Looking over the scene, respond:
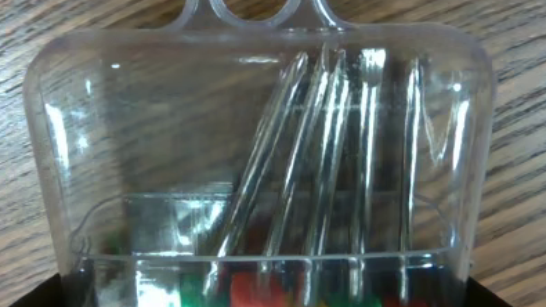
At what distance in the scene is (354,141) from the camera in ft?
0.250

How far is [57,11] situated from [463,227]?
89 millimetres

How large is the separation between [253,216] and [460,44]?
0.158 ft

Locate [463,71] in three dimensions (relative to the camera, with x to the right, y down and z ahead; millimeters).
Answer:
(35, -15, 81)

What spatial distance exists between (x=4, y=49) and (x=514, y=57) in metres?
0.096

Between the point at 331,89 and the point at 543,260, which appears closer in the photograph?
the point at 331,89

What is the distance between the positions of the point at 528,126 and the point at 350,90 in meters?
0.038

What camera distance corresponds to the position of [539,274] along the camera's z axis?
98 mm

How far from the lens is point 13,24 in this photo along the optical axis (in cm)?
8.1

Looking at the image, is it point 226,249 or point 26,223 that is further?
point 26,223

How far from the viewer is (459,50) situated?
8.0 centimetres

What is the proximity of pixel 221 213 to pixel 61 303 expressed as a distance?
0.101ft

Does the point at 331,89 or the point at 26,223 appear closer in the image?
the point at 331,89

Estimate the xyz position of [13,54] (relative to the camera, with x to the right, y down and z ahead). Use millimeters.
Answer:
(-50, -19, 84)

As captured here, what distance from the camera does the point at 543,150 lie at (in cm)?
8.8

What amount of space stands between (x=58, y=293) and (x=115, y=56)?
42 mm

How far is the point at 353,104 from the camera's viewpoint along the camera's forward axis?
7.5 centimetres

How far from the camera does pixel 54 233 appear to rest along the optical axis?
0.091 metres

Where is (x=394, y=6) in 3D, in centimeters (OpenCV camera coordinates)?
(2.2, -2.6, 7.9)

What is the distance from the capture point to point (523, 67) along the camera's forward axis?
0.270 feet

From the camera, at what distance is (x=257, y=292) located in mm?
75
